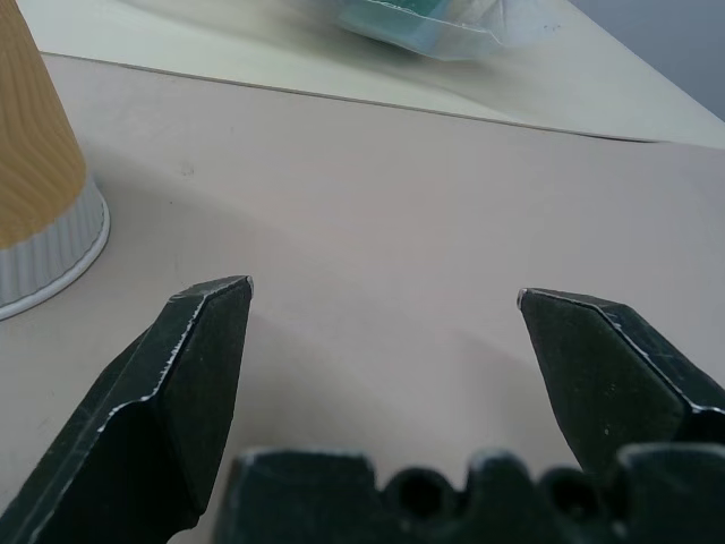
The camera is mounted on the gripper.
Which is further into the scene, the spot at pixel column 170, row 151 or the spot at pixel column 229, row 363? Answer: The spot at pixel column 170, row 151
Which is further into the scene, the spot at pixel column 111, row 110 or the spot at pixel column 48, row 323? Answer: The spot at pixel column 111, row 110
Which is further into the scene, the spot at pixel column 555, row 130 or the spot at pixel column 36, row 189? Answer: The spot at pixel column 555, row 130
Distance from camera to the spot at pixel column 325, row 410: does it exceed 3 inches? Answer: Yes
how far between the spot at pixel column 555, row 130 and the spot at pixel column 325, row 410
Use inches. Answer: About 9.9 inches
